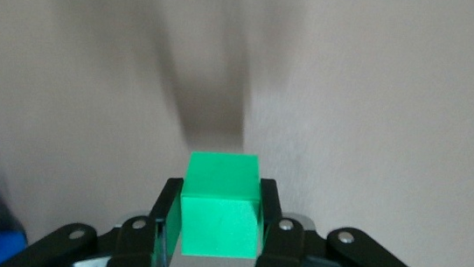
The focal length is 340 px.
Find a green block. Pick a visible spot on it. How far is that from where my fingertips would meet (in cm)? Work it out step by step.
Where the fingertips would meet: pixel (221, 213), depth ≈ 16.4 cm
Green block: pixel (219, 208), depth ≈ 14.6 cm
Ahead = object depth - fingertip depth = 14.6 - 16.4 = -1.8 cm
Right of the fingertips ≈ 0.0 cm
Down from the fingertips ≈ -0.9 cm
Straight-line distance = √(ahead² + right² + down²) = √((-1.8)² + 0.0² + (-0.9)²) = 2.0 cm
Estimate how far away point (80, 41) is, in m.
0.198
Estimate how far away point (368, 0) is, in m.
0.191
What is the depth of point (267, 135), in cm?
21.4
